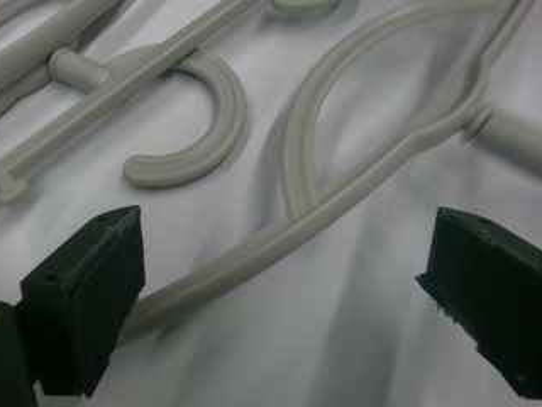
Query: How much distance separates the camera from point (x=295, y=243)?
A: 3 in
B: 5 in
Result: B: 5 in
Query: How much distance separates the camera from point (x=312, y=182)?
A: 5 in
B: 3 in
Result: A: 5 in
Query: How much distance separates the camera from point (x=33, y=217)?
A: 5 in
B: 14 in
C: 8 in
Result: A: 5 in
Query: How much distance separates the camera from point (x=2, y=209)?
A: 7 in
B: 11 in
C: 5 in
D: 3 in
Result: C: 5 in
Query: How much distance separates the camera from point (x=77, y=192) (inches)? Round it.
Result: 5 in
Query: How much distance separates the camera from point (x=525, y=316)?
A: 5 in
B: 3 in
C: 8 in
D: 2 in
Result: B: 3 in
